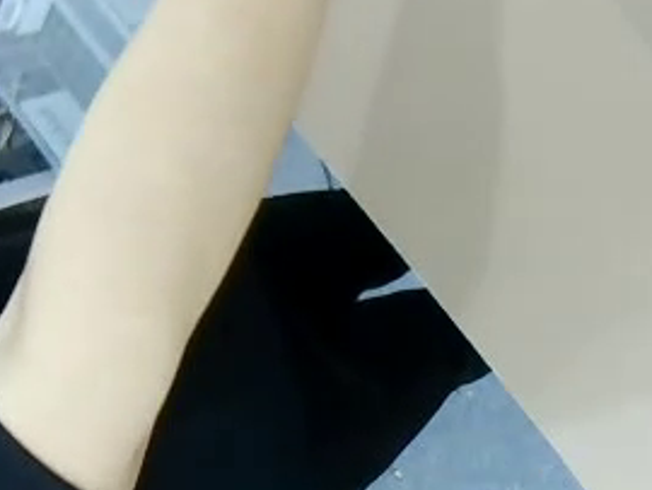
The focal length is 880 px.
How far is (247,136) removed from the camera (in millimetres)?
333

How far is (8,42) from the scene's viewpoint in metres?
2.039

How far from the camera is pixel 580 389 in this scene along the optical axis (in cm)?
49.4

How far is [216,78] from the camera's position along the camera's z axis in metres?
0.321

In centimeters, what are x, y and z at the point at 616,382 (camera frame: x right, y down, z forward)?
(16.7, 7.6, 47.8)

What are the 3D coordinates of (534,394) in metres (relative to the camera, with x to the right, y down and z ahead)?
(0.127, 0.089, 0.514)

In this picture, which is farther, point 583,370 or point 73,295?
point 583,370

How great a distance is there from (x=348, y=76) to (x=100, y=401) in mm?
275

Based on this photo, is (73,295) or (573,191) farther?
(573,191)

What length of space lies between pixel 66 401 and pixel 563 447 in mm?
316

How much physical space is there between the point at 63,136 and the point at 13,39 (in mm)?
306

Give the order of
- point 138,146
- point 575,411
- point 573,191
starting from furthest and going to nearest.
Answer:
point 575,411 > point 573,191 > point 138,146

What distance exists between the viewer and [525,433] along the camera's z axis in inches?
62.94

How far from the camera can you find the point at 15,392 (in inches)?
12.68

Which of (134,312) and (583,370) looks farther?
(583,370)

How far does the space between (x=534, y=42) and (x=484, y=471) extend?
4.517 ft

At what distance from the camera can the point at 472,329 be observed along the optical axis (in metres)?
0.529

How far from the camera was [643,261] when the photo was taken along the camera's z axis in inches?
17.62

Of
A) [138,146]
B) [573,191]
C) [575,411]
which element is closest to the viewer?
[138,146]

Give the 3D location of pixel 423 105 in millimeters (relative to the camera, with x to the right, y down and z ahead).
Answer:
(56, -82, 500)

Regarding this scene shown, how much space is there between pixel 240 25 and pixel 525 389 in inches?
11.87

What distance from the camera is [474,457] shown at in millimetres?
1694

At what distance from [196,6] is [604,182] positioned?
0.240 metres
